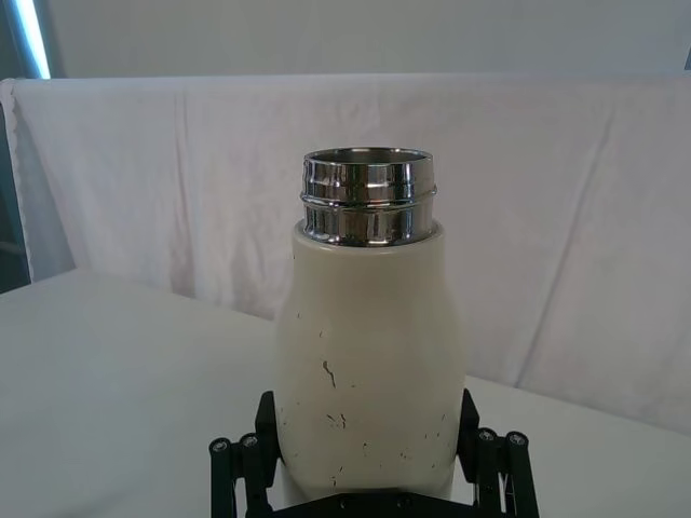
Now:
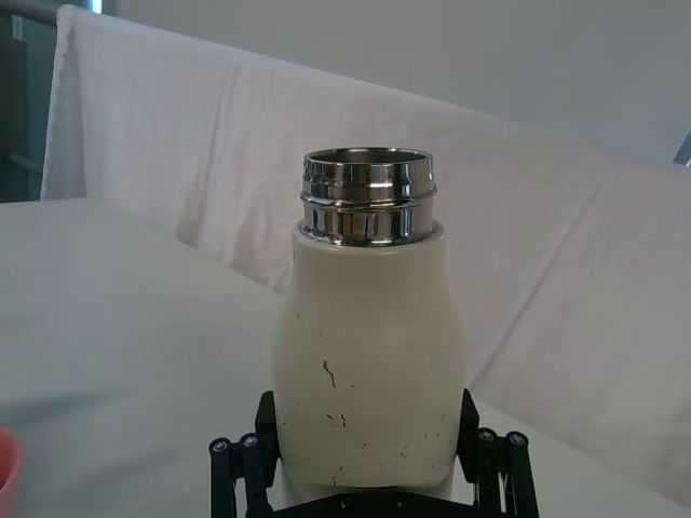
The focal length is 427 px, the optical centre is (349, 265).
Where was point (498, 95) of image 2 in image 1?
[470, 52]
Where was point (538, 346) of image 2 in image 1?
[585, 319]
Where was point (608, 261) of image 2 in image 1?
[645, 204]
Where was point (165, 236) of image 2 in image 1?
[157, 291]
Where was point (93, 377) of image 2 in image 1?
[88, 481]
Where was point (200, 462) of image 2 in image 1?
out of view
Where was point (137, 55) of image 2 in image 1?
[85, 111]
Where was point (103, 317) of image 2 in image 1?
[96, 403]
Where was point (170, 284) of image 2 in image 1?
[167, 344]
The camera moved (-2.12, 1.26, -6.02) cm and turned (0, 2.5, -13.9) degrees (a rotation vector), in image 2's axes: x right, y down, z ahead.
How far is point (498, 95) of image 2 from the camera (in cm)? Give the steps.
In image 1: (470, 52)
Lens distortion: small
With the camera's turn undone = (470, 52) rotated by (0, -2.5, 13.9) degrees = (497, 88)
Parallax in y = 88 - 95 = -7 px, too small to triangulate
Depth ≈ 71.3 cm
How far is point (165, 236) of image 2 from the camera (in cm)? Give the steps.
In image 1: (157, 291)
Lens distortion: small
With the camera's turn undone = (157, 291) rotated by (0, -2.5, 13.9) degrees = (134, 241)
Parallax in x = 134 - 165 = -31 px
Pixels from centre = 134 - 349 = -215 px
Depth = (focal length * move right - pixels from centre * move ahead) / parallax = (427 * (-2.12) - (-215) * (-6.02)) / (-31) = (-905.24 - 1294.3) / (-31) = -2199.54 / (-31) = 71.0 cm
